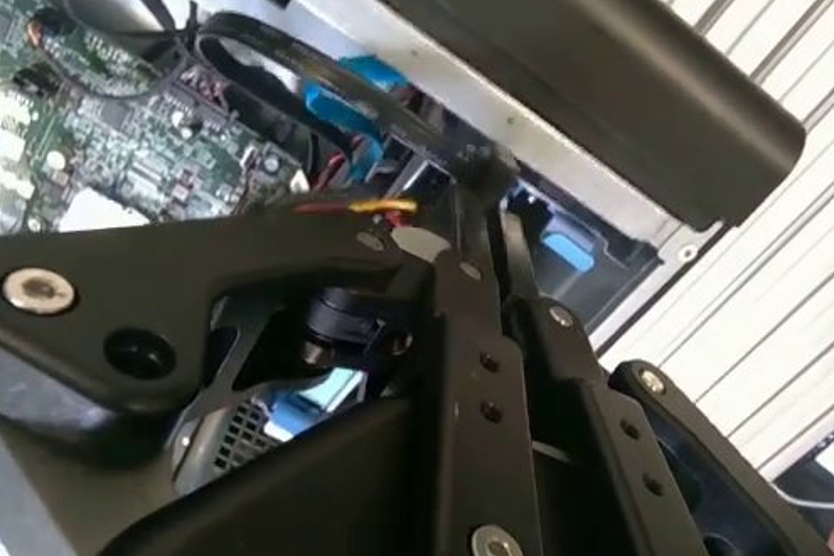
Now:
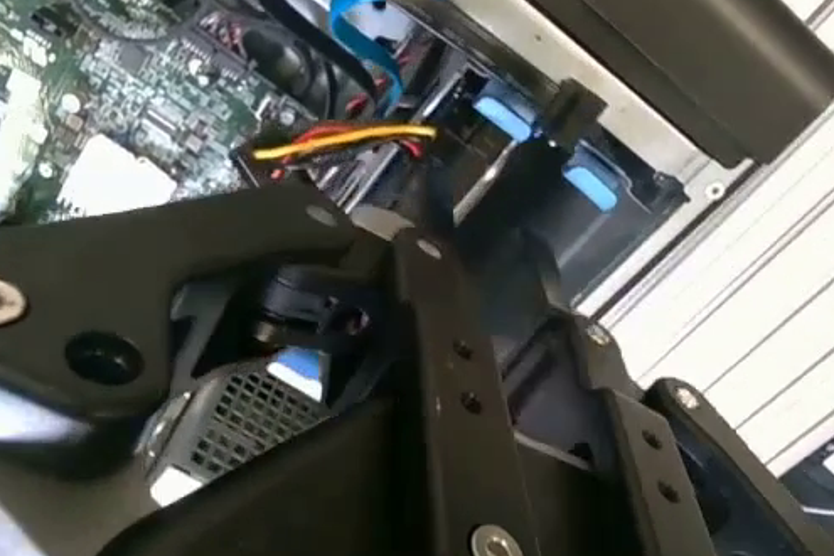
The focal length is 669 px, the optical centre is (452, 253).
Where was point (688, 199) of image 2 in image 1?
[662, 262]
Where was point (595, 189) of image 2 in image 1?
[572, 252]
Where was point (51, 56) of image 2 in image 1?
[34, 114]
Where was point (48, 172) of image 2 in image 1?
[36, 226]
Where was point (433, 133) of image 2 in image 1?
[414, 207]
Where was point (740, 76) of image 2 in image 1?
[706, 148]
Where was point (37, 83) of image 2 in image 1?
[21, 141]
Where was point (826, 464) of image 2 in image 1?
[818, 460]
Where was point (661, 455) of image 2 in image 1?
on the gripper
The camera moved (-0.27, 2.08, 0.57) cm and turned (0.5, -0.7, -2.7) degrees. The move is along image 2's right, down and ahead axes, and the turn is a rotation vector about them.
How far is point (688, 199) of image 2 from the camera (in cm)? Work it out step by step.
In image 1: (662, 262)
Lens distortion: small
Corrected for the turn = (662, 262) rotated by (-0.5, 0.7, 2.7) degrees = (670, 278)
Disparity in y = 278 − 199 = 79 px
Pixels from centre = 278 − 253 = 25 px
Depth = (focal length × move down − pixels from centre × move ahead) / disparity = (669 × 2.08 − 25 × 0.57) / 79 = (1391.52 − 14.25) / 79 = 1377.27 / 79 = 17.4 cm
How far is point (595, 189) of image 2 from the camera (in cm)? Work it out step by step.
In image 1: (572, 252)
Lens distortion: small
Corrected for the turn = (572, 252) rotated by (-0.5, 0.7, 2.7) degrees = (580, 264)
Disparity in y = 264 − 189 = 75 px
Pixels from centre = 264 − 253 = 11 px
Depth = (focal length × move down − pixels from centre × move ahead) / disparity = (669 × 2.08 − 11 × 0.57) / 75 = (1391.52 − 6.27) / 75 = 1385.25 / 75 = 18.5 cm
